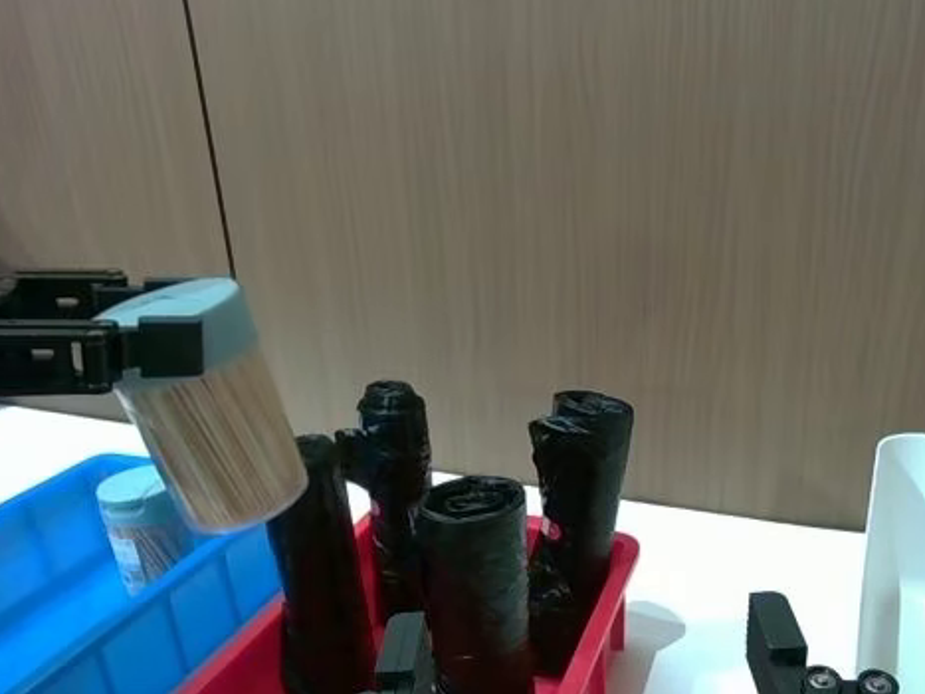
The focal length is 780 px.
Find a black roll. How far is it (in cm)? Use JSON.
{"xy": [325, 637], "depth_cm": 39.1}
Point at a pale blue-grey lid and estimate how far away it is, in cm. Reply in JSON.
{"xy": [210, 300], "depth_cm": 25.8}
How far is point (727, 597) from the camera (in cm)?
53.5
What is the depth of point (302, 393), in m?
0.73
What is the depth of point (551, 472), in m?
0.43
